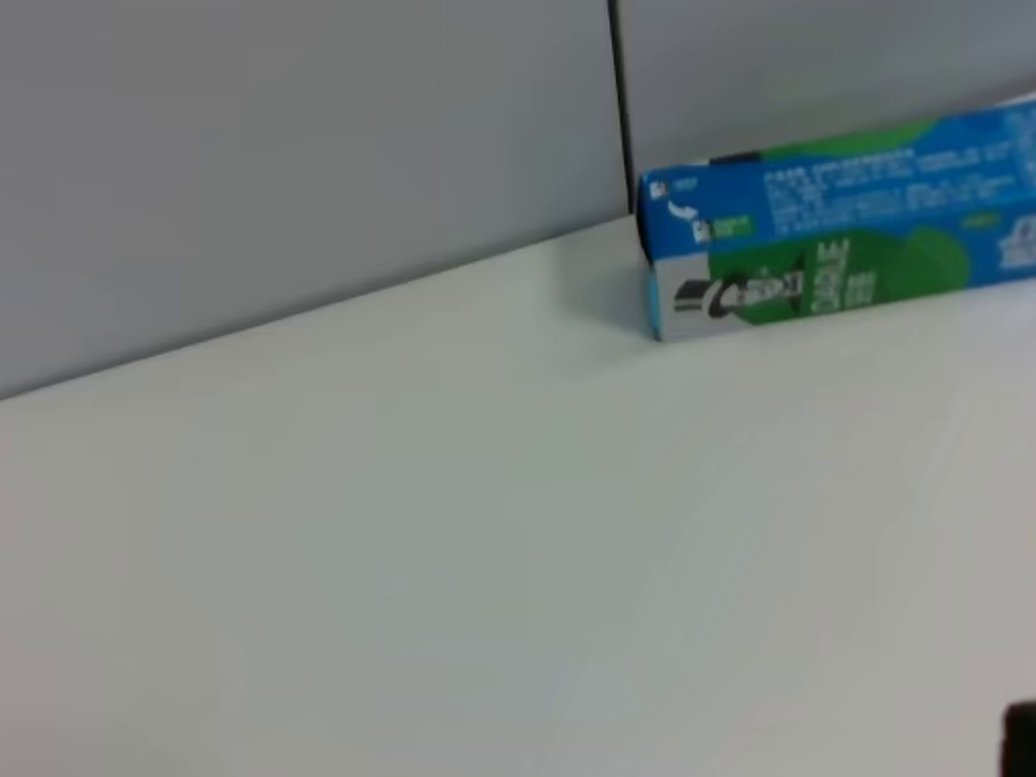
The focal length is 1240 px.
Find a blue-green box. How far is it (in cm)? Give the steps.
Location: (894, 233)
Edges: (892, 129), (920, 296)
Size in pixels = sqrt((920 - 892)**2 + (296 - 129)**2) = 169 px
Physical size ~ 6.6 cm
Depth = focal length * physical size / size in pixels = 1240 * 6.6 / 169 = 48.4 cm
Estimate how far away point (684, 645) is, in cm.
45.3
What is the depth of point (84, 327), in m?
0.531
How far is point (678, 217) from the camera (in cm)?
47.0
